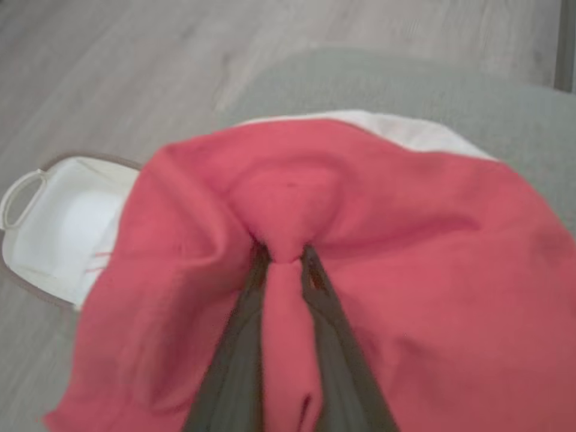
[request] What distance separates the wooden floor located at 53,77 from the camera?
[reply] Depth: 81.4 cm.
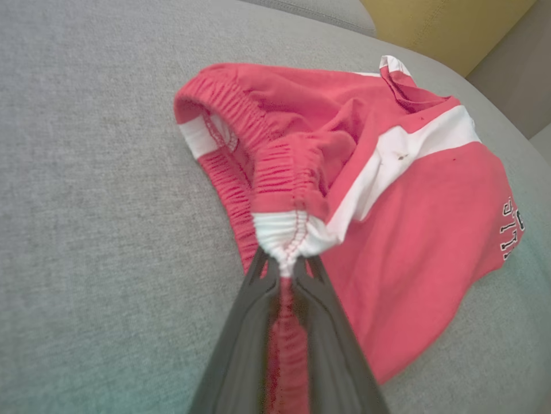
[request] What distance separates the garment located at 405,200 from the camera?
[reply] Depth: 15.5 cm.
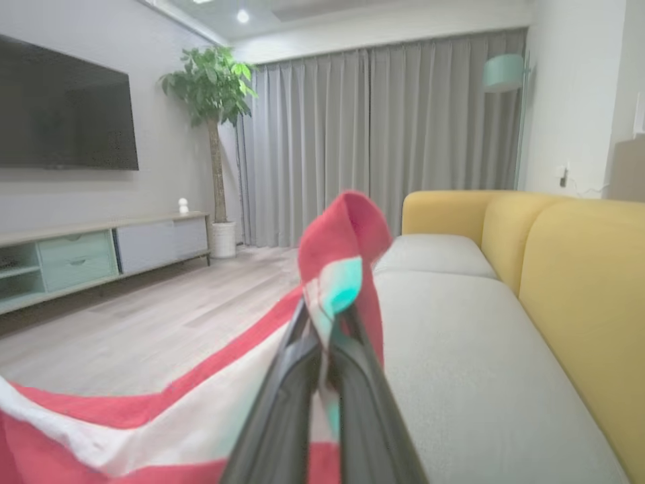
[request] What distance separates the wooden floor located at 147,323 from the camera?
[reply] Depth: 181.2 cm.
